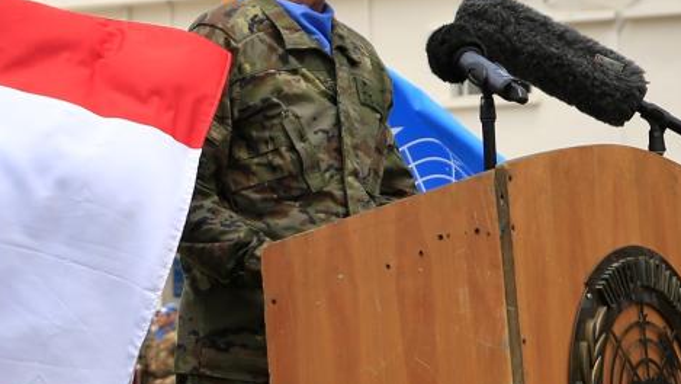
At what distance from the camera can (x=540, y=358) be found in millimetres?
3438

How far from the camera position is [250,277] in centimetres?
389

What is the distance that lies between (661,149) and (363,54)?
77 cm

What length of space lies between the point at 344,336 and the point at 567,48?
33.4 inches

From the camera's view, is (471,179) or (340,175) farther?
(340,175)

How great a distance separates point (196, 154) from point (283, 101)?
1.05 ft

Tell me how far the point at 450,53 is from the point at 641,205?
0.53m

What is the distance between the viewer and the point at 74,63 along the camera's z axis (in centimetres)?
472

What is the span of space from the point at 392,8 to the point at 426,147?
1958cm

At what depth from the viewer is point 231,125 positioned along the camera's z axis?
4183 mm

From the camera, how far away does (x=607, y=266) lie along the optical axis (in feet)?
11.9

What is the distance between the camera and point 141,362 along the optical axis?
21.0 metres

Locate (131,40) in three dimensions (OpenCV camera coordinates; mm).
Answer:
(-575, -418, 4795)

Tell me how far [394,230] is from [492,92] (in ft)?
1.14

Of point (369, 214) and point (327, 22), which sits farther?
point (327, 22)

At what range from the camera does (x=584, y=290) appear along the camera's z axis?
3.55m

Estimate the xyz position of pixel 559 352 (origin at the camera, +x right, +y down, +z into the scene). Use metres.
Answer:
(0.43, 0.32, 3.48)

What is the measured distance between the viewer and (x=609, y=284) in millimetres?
3598

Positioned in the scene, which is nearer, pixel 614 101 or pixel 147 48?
pixel 614 101

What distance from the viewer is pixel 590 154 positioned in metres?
3.62

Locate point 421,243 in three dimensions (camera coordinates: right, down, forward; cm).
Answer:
(16, 10, 350)
